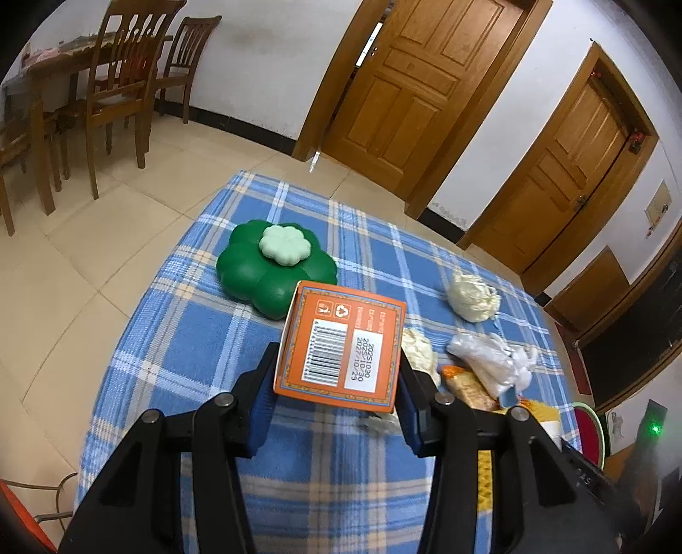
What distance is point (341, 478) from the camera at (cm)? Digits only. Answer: 12.7
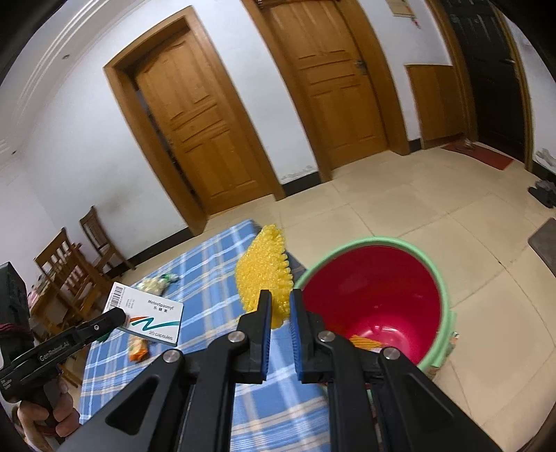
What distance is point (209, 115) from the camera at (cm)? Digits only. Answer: 161.5
